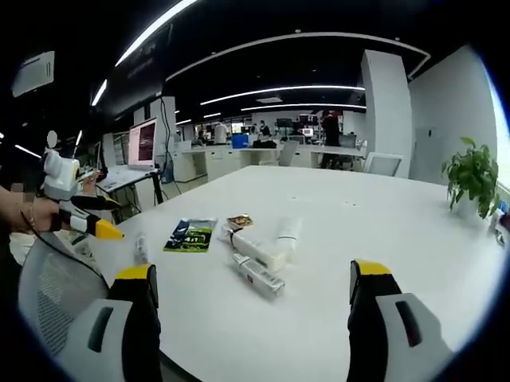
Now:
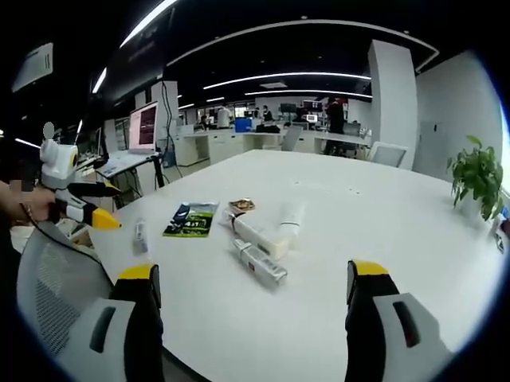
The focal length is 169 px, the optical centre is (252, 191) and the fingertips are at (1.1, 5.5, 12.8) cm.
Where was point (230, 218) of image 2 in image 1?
[229, 233]
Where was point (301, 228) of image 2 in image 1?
[298, 241]
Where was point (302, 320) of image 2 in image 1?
[300, 328]
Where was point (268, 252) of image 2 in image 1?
[266, 265]
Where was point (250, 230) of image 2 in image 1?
[249, 244]
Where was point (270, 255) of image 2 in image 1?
[268, 267]
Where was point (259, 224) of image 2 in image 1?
[257, 239]
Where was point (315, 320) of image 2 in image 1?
[314, 327]
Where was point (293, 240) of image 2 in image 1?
[290, 253]
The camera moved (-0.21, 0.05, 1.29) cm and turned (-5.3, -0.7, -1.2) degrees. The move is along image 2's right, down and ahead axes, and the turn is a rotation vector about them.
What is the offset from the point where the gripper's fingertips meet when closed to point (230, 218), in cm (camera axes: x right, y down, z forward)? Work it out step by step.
Same point in image 1: (229, 233)
Lens distortion: small
With the camera's turn undone = (229, 233) rotated by (5.3, 0.7, 1.2) degrees = (231, 216)
Disparity in y = 216 - 218 = -2 px, too small to triangulate
Estimated depth ≈ 37.0 cm
Right of the camera = (x - centre x) × depth / focal length = (230 - 252) × 37.0 / 169 = -4.8 cm
Down from the camera = (y - centre y) × depth / focal length = (218 - 191) × 37.0 / 169 = 5.9 cm
From the fingertips = (right, down, depth) - fingertips = (-4.8, 5.9, 37.0) - (1.1, 5.5, 12.8) = (-5.9, 0.4, 24.2) cm
Between the fingers? no
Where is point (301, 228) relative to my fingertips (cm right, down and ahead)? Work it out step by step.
Same point in image 1: (298, 241)
Lens distortion: small
With the camera's turn undone = (298, 241) rotated by (5.3, 0.7, 1.2) degrees = (298, 225)
Disparity in x = 298 - 301 = -3 px, too small to triangulate
Estimated depth ≈ 36.2 cm
Right of the camera ≈ 11.0 cm
Down from the camera ≈ 8.2 cm
From the fingertips = (right, down, depth) - fingertips = (11.0, 8.2, 36.2) - (1.1, 5.5, 12.8) = (9.9, 2.7, 23.4) cm
Between the fingers? no
